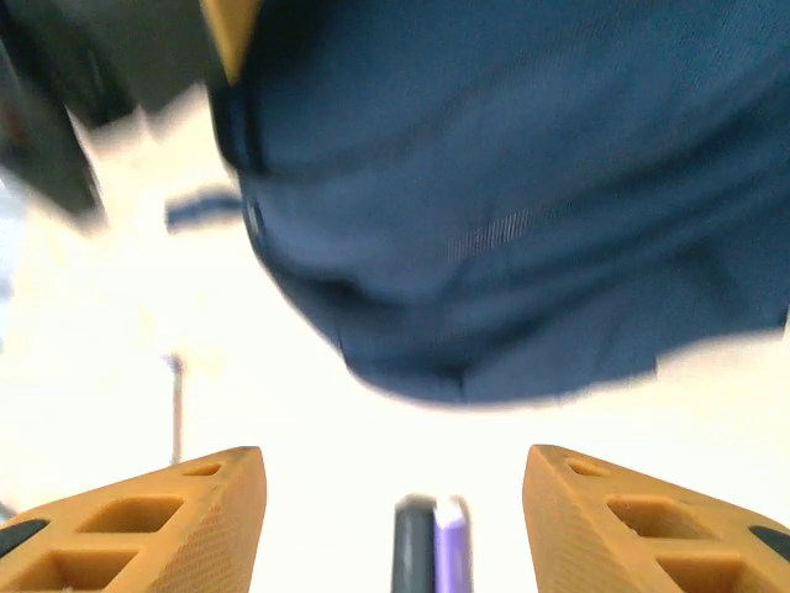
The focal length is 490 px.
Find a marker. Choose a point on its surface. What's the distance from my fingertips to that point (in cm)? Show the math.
Where the fingertips would meet: at (395, 469), depth ≈ 9.4 cm
Marker: at (451, 536), depth ≈ 23.6 cm
Forward = object depth - fingertip depth = 23.6 - 9.4 = 14.2 cm
Right of the fingertips ≈ 2.8 cm
Down from the fingertips ≈ 8.5 cm
Total distance = sqrt(forward^2 + right^2 + down^2) = sqrt(14.2^2 + 2.8^2 + 8.5^2) = 16.8 cm
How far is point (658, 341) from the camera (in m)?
0.196
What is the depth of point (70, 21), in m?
0.129
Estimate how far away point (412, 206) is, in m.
0.185
